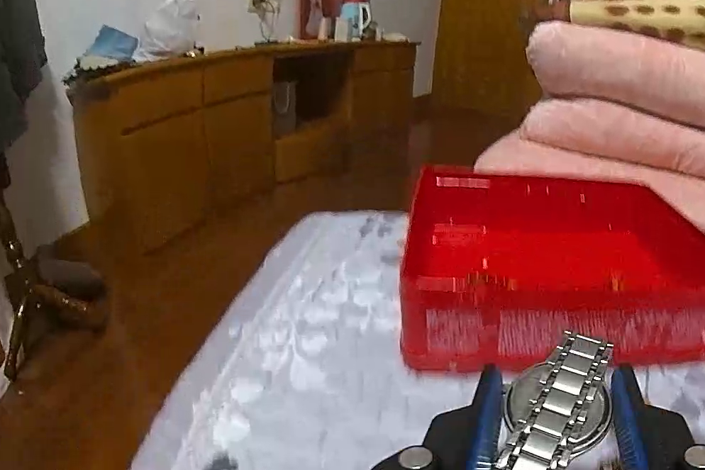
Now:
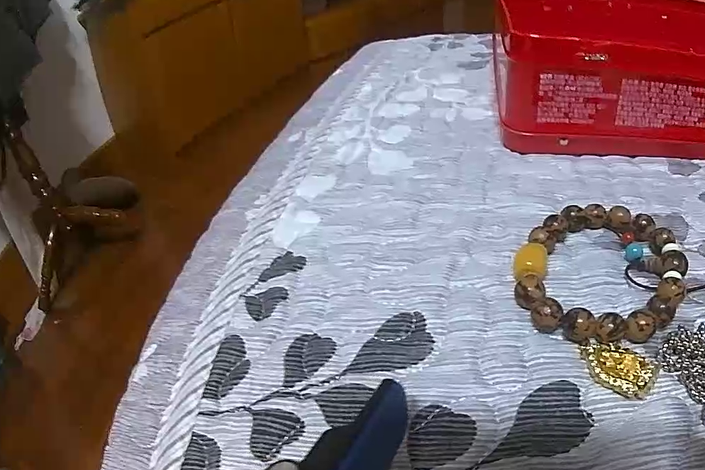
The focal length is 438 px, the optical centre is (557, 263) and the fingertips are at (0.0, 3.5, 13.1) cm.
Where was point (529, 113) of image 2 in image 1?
[421, 341]
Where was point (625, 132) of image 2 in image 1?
[508, 357]
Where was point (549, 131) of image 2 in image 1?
[439, 357]
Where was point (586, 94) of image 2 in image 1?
[468, 328]
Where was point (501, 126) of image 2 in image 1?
[400, 346]
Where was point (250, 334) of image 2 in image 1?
out of view
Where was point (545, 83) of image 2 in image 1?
[431, 320]
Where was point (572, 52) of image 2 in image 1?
[452, 297]
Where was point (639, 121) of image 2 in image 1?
[520, 347]
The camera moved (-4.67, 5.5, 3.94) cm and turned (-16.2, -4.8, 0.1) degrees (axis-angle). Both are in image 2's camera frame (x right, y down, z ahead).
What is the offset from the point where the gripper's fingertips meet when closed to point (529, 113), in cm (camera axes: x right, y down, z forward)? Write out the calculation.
In image 1: (421, 341)
Lens distortion: too large to triangulate
Estimated depth ≈ 22.3 cm
Right of the camera ≈ -1.5 cm
Down from the camera ≈ -8.0 cm
Offset = (right, down, depth) - fingertips = (-1.5, -8.0, 22.3) - (0.0, 3.5, 13.1) = (-1.5, -11.5, 9.2) cm
If I closed now, would that point be between the fingertips? no
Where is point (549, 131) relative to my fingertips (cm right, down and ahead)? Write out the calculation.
In image 1: (439, 357)
Lens distortion: too large to triangulate
Estimated depth ≈ 23.2 cm
Right of the camera ≈ -0.4 cm
Down from the camera ≈ -7.2 cm
Offset = (right, down, depth) - fingertips = (-0.4, -7.2, 23.2) - (0.0, 3.5, 13.1) = (-0.4, -10.7, 10.1) cm
If I closed now, would that point be between the fingertips? no
